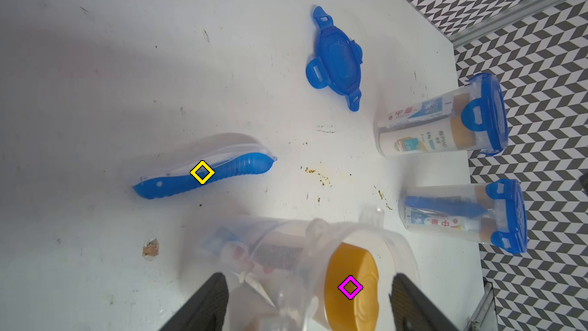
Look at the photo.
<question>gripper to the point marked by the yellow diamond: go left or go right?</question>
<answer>With the gripper as reference, the point marked by the yellow diamond sits to the left.</answer>
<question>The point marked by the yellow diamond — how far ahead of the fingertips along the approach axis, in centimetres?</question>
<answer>Depth-wise, along the approach, the point marked by the yellow diamond lies in front of the fingers by 8.7 centimeters.</answer>
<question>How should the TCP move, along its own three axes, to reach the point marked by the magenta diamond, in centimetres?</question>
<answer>In gripper coordinates, the offset from the fingertips to the point marked by the magenta diamond is 2.3 centimeters right, 0.8 centimeters down and 0.2 centimeters forward.</answer>
